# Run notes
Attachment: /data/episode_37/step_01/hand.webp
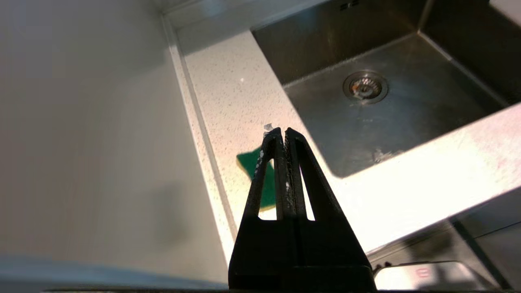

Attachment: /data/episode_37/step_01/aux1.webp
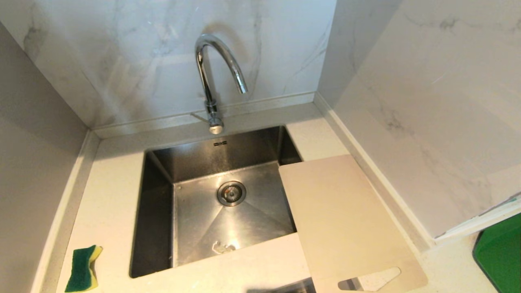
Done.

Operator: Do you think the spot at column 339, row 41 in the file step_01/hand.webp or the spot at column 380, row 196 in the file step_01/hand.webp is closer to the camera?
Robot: The spot at column 380, row 196 in the file step_01/hand.webp, by the look of it.
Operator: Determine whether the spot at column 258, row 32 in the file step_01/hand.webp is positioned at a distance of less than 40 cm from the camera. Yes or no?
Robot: No
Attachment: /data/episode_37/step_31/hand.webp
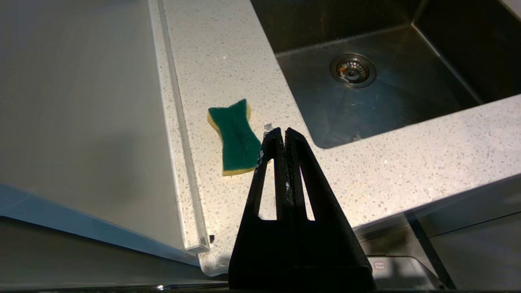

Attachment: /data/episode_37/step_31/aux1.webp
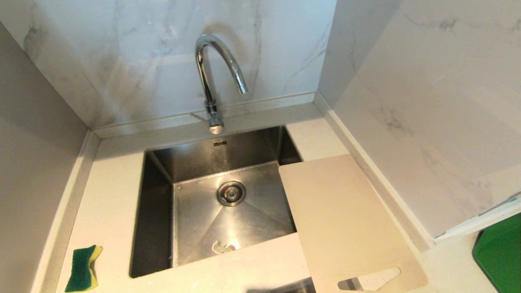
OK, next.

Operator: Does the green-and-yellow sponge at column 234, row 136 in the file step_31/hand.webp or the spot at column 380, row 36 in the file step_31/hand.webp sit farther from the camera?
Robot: The spot at column 380, row 36 in the file step_31/hand.webp.
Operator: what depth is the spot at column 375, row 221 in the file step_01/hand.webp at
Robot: 36.0 cm, roughly.
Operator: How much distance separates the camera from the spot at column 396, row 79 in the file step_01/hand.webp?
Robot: The spot at column 396, row 79 in the file step_01/hand.webp sits about 73.8 cm away.
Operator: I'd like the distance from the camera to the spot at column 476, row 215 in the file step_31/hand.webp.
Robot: 79.0 cm, roughly.
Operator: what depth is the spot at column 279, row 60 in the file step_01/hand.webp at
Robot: Depth: 70.3 cm.
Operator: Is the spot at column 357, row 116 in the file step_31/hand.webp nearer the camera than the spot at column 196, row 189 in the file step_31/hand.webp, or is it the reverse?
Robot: The spot at column 196, row 189 in the file step_31/hand.webp is nearer.
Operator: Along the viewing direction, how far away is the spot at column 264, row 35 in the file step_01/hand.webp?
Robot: It's about 64.8 cm away.
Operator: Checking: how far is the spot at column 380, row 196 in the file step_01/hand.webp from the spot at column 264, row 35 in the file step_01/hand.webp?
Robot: Roughly 46.8 cm.
